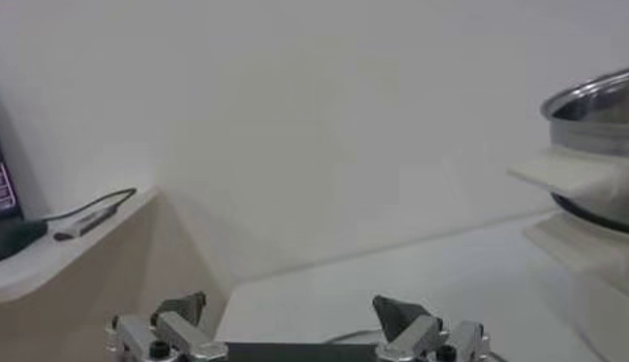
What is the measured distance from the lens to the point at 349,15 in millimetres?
648

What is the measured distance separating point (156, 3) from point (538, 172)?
1.907 feet

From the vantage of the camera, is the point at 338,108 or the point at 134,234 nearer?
the point at 338,108

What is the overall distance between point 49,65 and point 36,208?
25.0cm

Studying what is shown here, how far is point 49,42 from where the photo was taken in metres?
0.672

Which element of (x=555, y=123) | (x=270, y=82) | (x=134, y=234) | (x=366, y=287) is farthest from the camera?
(x=134, y=234)

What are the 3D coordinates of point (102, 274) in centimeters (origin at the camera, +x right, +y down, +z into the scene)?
(-38.8, 17.0, 75.4)

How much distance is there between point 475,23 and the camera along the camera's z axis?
0.643 metres

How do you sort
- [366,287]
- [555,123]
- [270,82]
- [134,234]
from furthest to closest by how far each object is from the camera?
1. [134,234]
2. [270,82]
3. [366,287]
4. [555,123]

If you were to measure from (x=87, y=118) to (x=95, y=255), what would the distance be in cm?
24.5

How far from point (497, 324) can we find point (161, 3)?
623mm

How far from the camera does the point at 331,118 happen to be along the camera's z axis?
67.9cm

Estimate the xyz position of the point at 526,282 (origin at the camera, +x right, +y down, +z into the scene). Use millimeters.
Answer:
(244, 118, 523)

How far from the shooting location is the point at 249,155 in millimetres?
696

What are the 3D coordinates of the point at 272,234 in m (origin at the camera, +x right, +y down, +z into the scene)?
(-0.071, 0.089, 0.722)

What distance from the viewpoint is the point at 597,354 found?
15.16 inches

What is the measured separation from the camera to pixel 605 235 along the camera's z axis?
0.314 metres

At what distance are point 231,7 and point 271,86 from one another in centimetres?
12.9

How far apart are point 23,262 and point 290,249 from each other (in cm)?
39.8

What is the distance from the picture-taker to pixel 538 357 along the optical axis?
0.401 meters

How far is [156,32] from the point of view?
66.2 cm

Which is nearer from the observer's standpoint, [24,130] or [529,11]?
[529,11]
